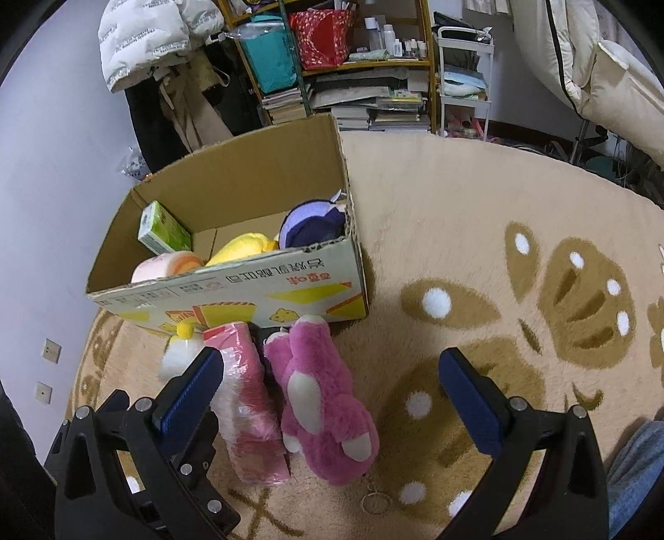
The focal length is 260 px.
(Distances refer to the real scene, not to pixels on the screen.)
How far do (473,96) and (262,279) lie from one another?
973 mm

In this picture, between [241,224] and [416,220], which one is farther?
[241,224]

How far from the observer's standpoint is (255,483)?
0.144m

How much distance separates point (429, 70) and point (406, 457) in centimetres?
103.2

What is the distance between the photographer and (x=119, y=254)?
0.654 feet

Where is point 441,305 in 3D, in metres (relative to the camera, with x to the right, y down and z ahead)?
(0.093, 0.025, 0.202)

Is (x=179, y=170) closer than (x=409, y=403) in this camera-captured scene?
No

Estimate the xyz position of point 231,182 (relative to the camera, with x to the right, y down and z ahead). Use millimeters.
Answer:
(-104, -97, 239)

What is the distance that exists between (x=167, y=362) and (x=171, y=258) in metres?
0.092

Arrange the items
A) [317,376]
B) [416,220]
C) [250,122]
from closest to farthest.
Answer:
[317,376]
[416,220]
[250,122]

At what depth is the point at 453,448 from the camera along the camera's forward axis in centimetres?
14.3

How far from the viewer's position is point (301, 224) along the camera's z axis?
180 millimetres

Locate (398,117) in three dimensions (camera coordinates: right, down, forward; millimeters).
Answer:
(267, -627, 855)

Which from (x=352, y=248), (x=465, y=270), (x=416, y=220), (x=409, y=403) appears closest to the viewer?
(x=352, y=248)

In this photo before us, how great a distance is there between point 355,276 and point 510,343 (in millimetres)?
148

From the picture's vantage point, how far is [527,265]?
19.9 cm

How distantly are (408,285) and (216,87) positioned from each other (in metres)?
1.092

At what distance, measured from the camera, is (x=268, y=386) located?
7.37 inches

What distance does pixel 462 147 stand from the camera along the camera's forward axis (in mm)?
315

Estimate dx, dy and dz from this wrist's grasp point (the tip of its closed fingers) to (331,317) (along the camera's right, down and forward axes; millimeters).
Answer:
(-1, -2, 76)

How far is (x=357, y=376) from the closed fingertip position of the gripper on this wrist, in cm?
7.5

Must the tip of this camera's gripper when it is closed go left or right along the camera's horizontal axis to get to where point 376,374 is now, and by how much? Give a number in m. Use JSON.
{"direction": "right", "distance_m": 0.034}

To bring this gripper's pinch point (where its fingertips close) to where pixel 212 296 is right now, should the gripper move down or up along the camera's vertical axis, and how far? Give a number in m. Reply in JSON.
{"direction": "up", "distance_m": 0.023}

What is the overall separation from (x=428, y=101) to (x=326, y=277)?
98.0 centimetres

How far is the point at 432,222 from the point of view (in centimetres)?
24.9

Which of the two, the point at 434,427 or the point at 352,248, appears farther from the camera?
the point at 434,427

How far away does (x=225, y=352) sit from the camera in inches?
6.93
